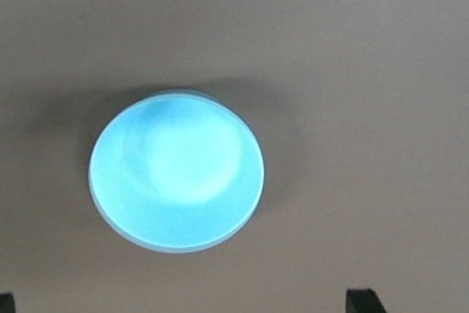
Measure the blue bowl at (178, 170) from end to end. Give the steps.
Physical size ≈ 11.9 cm
Edge pixels: (117, 114), (236, 232)
Size in pixels = √((236 − 117)² + (232 − 114)²) = 168 px
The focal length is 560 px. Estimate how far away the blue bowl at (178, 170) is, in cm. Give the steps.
Depth = focal length × physical size ÷ size in pixels = 560 × 11.9 ÷ 168 = 39.7 cm
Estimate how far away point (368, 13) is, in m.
0.396
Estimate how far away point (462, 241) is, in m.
0.463
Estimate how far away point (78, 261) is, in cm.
46.5
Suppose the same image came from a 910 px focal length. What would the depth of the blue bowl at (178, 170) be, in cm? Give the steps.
Depth = focal length × physical size ÷ size in pixels = 910 × 11.9 ÷ 168 = 64.5 cm
